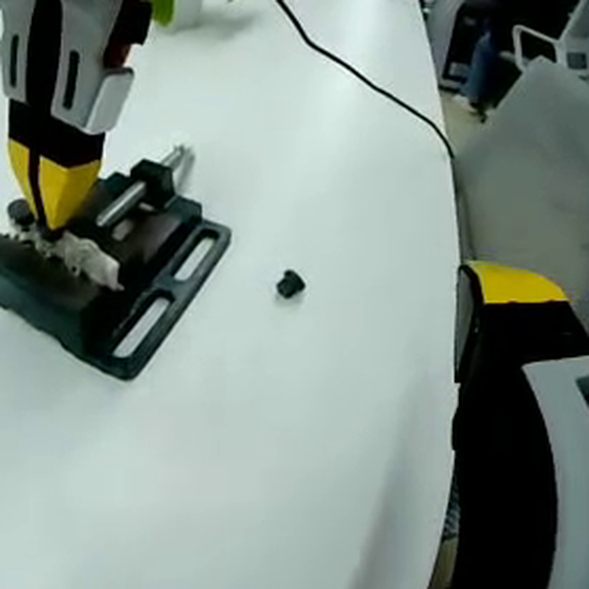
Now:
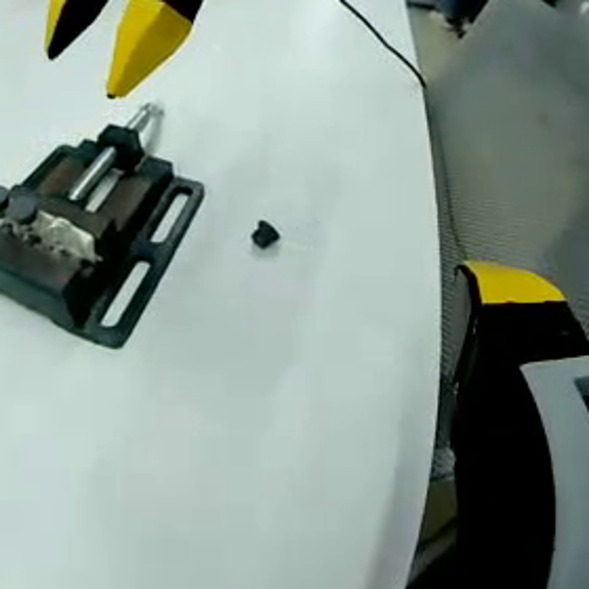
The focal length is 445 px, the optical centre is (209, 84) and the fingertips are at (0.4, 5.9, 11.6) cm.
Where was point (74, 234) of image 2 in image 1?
[98, 259]
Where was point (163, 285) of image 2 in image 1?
[182, 323]
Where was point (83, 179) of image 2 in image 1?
[111, 208]
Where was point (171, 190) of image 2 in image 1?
[198, 231]
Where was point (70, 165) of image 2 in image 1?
[99, 193]
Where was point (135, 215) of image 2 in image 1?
[161, 250]
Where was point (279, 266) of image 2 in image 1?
[302, 317]
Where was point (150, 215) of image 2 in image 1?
[175, 253]
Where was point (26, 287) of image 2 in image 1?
[39, 306]
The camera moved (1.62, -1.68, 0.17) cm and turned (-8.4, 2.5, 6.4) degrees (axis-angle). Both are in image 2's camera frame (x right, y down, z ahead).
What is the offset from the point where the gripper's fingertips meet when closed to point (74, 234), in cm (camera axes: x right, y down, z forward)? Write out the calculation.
In image 1: (98, 259)
Lens distortion: too large to triangulate
Depth ≈ 24.1 cm
Right of the camera ≈ -7.9 cm
Down from the camera ≈ 8.8 cm
From the fingertips = (right, down, depth) - fingertips = (-7.9, 8.8, 24.1) - (0.4, 5.9, 11.6) = (-8.3, 2.9, 12.5) cm
Between the fingers? no
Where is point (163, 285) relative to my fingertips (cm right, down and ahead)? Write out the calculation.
In image 1: (182, 323)
Lens distortion: too large to triangulate
Depth ≈ 26.5 cm
Right of the camera ≈ -3.0 cm
Down from the camera ≈ 13.0 cm
From the fingertips = (right, down, depth) - fingertips = (-3.0, 13.0, 26.5) - (0.4, 5.9, 11.6) = (-3.4, 7.1, 14.9) cm
Between the fingers? no
